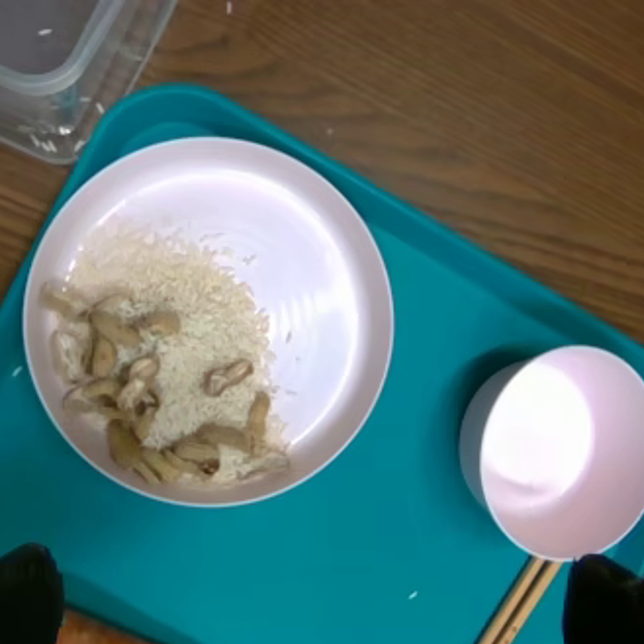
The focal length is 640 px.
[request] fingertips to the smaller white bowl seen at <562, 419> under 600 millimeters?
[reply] yes
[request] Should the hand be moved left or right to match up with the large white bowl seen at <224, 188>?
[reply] left
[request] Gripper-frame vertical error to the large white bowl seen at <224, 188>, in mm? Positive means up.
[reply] 4
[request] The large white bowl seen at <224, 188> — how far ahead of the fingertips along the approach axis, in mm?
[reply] 265
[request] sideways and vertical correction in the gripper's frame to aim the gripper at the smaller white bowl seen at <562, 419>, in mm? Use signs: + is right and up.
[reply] 154, -138
